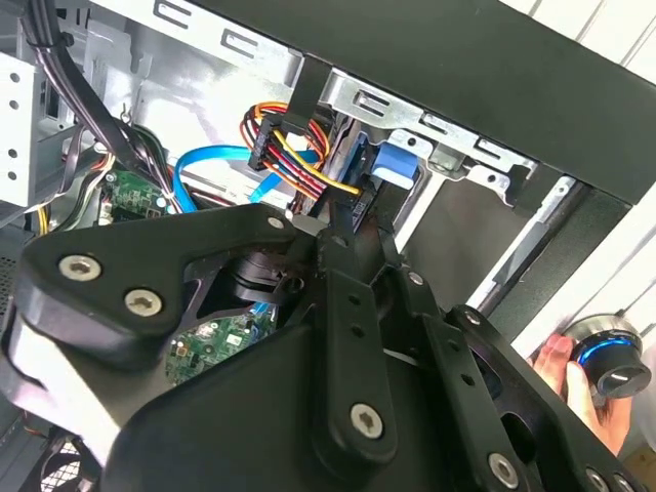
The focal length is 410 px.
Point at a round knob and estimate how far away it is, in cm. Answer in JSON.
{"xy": [613, 371], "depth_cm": 36.1}
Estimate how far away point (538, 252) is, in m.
0.16
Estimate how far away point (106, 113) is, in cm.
18.8
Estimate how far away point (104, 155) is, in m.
0.29
